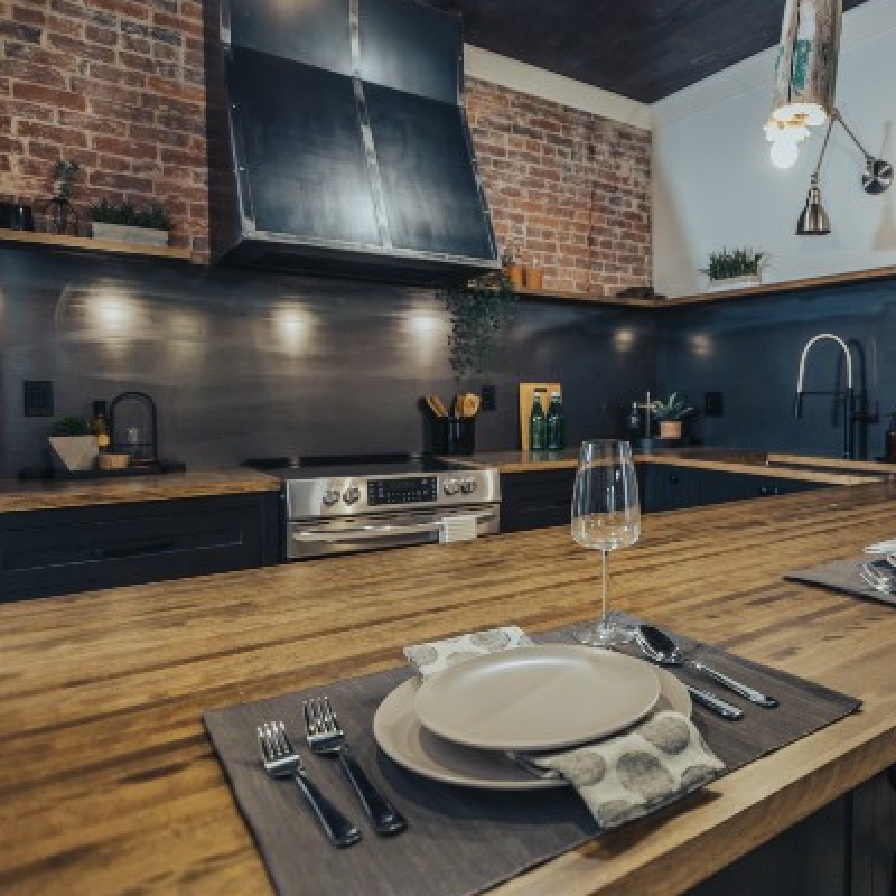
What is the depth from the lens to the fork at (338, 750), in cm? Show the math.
Edge pixels: (305, 702), (390, 837)
True size across the view: about 13.6 cm
Size in pixels = sqrt((390 - 305)^2 + (837 - 702)^2) = 160 px
Focal length: about 660 px
Depth = focal length * true size / size in pixels = 660 * 13.6 / 160 = 56.1 cm
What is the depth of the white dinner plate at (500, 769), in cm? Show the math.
Edge pixels: (373, 721), (691, 715)
True size across the view: about 26.9 cm
Size in pixels = sqrt((691 - 373)^2 + (721 - 715)^2) = 318 px
Depth = focal length * true size / size in pixels = 660 * 26.9 / 318 = 55.8 cm
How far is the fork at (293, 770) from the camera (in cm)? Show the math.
Edge pixels: (258, 725), (345, 847)
True size across the view: about 12.3 cm
Size in pixels = sqrt((345 - 258)^2 + (847 - 725)^2) = 150 px
Depth = focal length * true size / size in pixels = 660 * 12.3 / 150 = 54.1 cm
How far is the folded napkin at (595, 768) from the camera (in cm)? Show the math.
Edge pixels: (400, 683), (721, 773)
True size across the view: about 26.2 cm
Size in pixels = sqrt((721 - 400)^2 + (773 - 683)^2) = 333 px
Depth = focal length * true size / size in pixels = 660 * 26.2 / 333 = 51.9 cm
